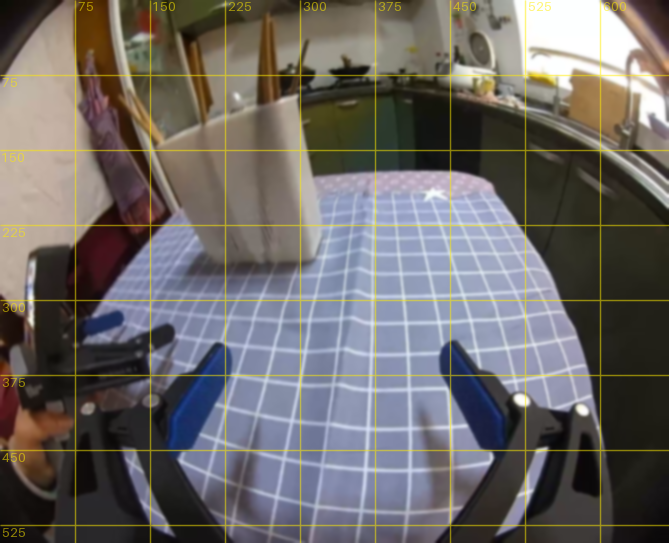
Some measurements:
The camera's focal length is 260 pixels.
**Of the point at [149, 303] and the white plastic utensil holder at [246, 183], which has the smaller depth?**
white plastic utensil holder at [246, 183]

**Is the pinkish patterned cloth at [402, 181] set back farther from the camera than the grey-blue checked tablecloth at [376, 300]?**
Yep.

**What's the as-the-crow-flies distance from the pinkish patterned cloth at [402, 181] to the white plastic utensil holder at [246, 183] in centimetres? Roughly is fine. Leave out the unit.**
26

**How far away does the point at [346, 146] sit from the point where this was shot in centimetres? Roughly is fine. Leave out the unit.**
155

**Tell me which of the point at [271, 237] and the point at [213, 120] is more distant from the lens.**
point at [271, 237]

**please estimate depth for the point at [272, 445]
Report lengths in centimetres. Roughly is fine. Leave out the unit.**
14

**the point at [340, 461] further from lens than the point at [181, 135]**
Nope.

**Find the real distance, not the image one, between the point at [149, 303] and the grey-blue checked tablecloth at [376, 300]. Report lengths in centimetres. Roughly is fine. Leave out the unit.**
27

